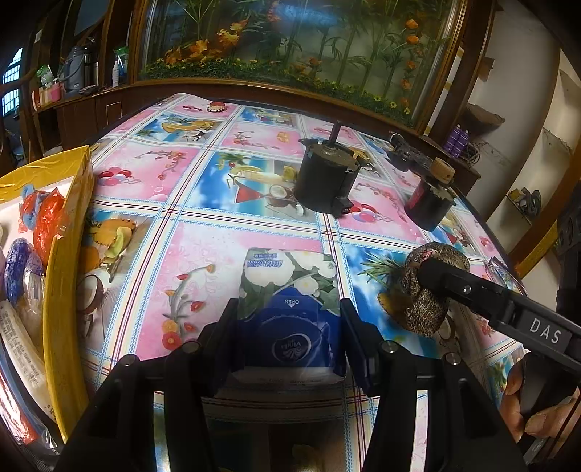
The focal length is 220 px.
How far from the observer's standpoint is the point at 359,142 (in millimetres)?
469

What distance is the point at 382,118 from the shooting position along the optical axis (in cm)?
108.2

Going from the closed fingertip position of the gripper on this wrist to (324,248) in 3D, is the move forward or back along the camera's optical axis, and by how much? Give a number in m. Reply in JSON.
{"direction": "forward", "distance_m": 0.067}

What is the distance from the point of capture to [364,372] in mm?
70

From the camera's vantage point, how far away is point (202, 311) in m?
0.132

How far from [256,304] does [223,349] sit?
2.9cm

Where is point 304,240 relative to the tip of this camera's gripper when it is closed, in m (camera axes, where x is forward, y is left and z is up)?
(0.068, -0.013, 0.039)

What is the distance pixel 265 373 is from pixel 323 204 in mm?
173

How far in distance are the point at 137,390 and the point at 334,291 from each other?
104 mm

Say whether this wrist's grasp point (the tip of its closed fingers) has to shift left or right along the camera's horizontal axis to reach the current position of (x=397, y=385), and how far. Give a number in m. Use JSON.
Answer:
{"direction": "right", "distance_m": 0.034}

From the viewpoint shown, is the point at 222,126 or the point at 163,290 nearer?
the point at 163,290

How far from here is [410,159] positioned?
1.355 ft

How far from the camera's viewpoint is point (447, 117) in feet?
3.550

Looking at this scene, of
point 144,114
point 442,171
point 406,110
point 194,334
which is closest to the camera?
point 194,334

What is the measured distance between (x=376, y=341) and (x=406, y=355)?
0.015m

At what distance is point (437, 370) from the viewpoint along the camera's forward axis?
0.206ft

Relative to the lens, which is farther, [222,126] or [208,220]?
[222,126]

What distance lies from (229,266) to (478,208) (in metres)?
1.807

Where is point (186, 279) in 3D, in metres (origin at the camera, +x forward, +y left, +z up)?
(0.144, 0.073, -0.024)

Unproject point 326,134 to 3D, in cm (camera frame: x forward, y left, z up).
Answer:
(43.9, -7.9, 23.9)

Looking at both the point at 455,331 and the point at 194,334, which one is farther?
the point at 455,331

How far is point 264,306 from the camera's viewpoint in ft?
0.344

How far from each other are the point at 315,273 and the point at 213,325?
2.37 inches

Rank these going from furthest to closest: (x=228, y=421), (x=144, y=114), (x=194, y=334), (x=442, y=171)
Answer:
(x=144, y=114)
(x=442, y=171)
(x=194, y=334)
(x=228, y=421)

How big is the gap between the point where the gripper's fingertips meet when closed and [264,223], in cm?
9.2

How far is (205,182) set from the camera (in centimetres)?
22.4

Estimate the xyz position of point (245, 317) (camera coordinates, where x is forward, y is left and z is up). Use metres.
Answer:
(0.102, 0.021, -0.035)
